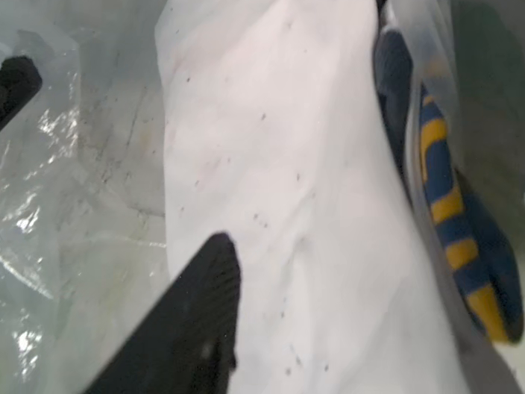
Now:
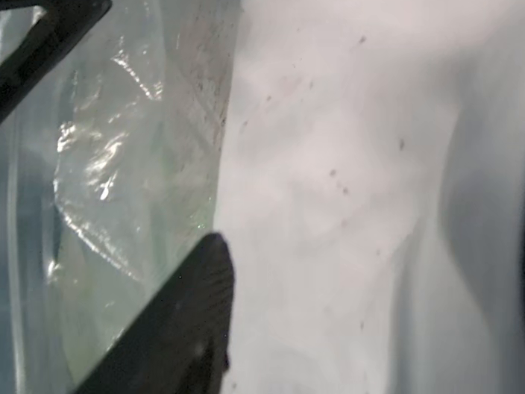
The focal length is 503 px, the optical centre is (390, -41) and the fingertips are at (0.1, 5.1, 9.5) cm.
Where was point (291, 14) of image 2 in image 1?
[208, 113]
